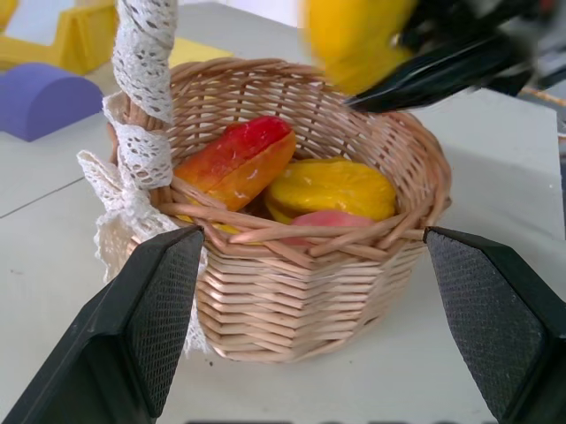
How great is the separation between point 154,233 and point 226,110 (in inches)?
7.05

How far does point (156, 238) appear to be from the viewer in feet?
0.283

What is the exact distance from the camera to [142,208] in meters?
0.134

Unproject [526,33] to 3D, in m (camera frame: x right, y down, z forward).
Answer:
(0.094, -0.070, 0.132)

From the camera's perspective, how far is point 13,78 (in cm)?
32.7

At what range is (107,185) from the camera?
0.457 ft

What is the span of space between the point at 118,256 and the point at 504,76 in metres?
0.184

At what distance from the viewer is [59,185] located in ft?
0.951

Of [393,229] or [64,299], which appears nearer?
[393,229]

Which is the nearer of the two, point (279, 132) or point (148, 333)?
point (148, 333)

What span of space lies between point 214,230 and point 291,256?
0.032 meters

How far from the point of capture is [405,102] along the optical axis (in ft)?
0.472

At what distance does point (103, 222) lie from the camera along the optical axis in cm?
14.6

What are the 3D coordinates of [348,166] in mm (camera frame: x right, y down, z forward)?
(47, -34, 251)

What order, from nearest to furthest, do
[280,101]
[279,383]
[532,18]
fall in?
1. [532,18]
2. [279,383]
3. [280,101]

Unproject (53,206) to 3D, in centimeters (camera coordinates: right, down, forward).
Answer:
(-18.0, -0.6, 27.0)

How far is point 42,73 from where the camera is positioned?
13.09 inches

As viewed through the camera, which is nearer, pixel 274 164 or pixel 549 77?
pixel 549 77

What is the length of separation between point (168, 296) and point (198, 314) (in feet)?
0.346

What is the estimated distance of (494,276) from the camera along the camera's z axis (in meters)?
0.071

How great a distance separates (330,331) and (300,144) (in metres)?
0.176

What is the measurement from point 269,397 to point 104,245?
0.117 m

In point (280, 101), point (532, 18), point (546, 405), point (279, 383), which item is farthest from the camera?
point (280, 101)
